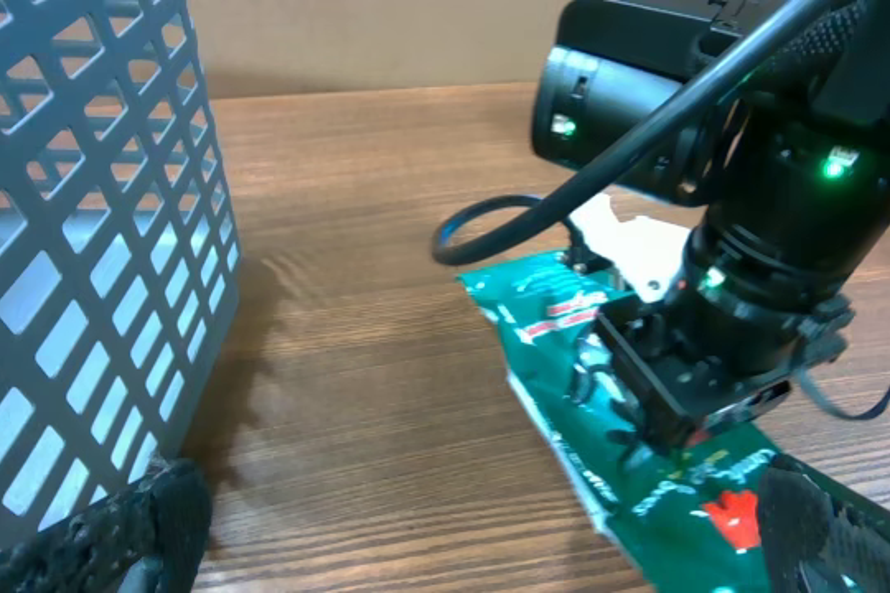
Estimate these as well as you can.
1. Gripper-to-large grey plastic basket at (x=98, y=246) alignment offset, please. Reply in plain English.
Lining the jaws up with the large grey plastic basket requires a translation of 14.1 cm to the left and 0.4 cm up.
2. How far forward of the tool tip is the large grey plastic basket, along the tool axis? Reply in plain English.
Depth-wise, along the approach, the large grey plastic basket lies in front of the fingers by 11.1 cm.
